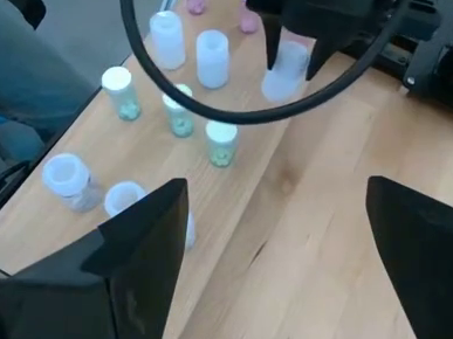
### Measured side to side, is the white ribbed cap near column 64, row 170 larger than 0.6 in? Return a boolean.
True

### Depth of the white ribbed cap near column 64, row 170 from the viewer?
About 12.2 in.

